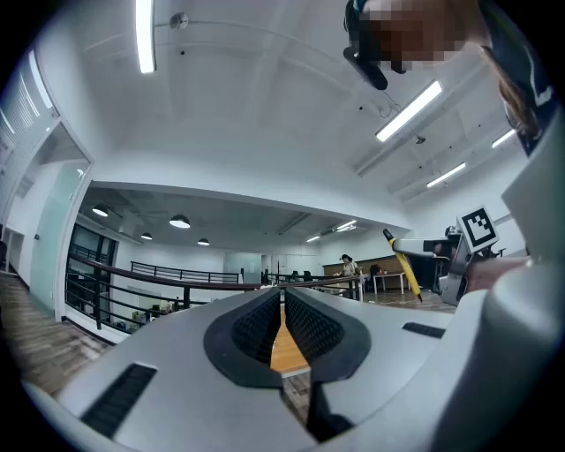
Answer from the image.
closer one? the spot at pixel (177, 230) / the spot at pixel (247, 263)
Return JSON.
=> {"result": "spot at pixel (177, 230)"}
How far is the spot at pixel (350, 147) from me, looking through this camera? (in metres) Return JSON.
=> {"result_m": 2.79}
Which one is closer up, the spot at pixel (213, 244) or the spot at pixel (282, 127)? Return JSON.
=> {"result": "spot at pixel (282, 127)"}
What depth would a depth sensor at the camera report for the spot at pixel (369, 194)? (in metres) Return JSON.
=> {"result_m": 3.15}
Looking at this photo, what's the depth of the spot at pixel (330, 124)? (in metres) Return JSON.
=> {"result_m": 2.28}
